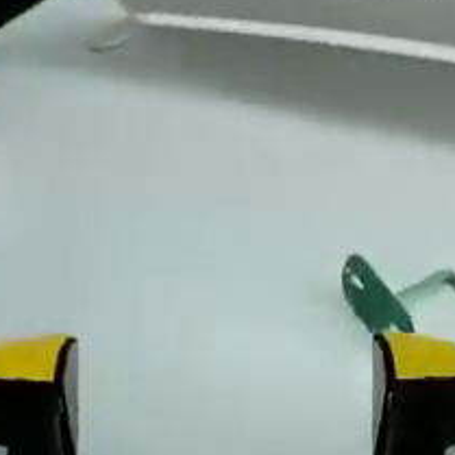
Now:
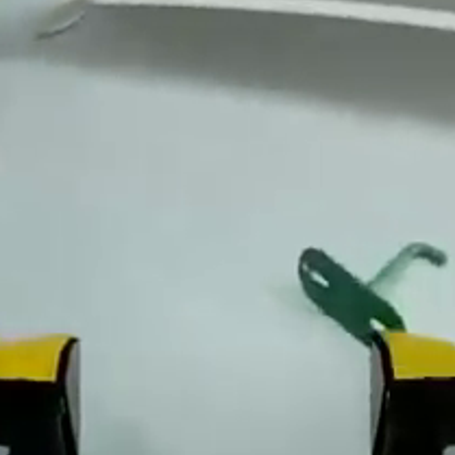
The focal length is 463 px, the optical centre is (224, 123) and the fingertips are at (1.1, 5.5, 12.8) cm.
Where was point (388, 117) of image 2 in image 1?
[420, 142]
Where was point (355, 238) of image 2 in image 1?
[388, 253]
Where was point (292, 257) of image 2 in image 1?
[337, 263]
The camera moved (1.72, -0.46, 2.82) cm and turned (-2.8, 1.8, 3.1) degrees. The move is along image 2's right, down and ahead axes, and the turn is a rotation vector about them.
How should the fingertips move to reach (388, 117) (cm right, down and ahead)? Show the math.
Same point in image 1: (420, 142)
Lens distortion: noticeable, but triangulation still works here
Without the rotation = (420, 142) rotated by (2.8, -1.8, -3.1) degrees = (403, 109)
Shift in x = 403 - 388 = 15 px
Pixels from centre = 403 - 224 = 179 px
Depth = (focal length × move right - pixels from centre × move ahead) / shift = (463 × 1.72 - 179 × 2.82) / 15 = (796.36 - 504.78) / 15 = 291.58 / 15 = 19.4 cm
Right of the camera ≈ 7.2 cm
Down from the camera ≈ -0.3 cm
Offset = (right, down, depth) - fingertips = (7.2, -0.3, 19.4) - (1.1, 5.5, 12.8) = (6.1, -5.8, 6.6) cm
Would the fingertips close on that exact spot? no
